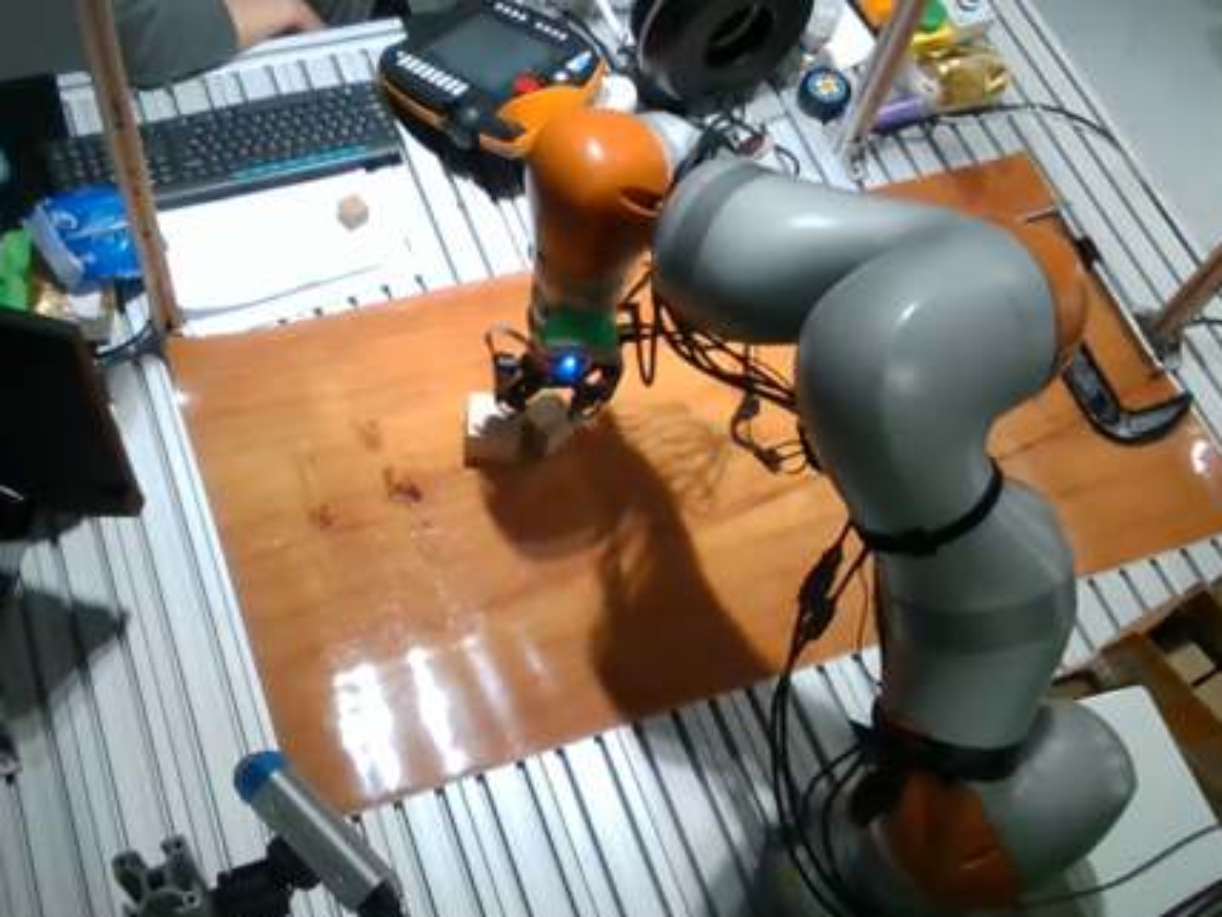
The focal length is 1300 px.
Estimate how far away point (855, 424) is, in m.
0.83
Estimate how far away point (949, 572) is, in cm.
88.6
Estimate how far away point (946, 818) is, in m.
0.94
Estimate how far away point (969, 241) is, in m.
0.85
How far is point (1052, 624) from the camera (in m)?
0.91
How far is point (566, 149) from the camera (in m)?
1.09
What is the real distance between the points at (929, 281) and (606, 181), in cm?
34.7
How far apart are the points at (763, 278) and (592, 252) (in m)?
0.23
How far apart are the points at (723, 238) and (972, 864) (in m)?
0.49
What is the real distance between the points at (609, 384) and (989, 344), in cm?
63.1
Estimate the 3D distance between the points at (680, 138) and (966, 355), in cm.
43.4
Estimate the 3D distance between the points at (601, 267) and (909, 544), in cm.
42.4
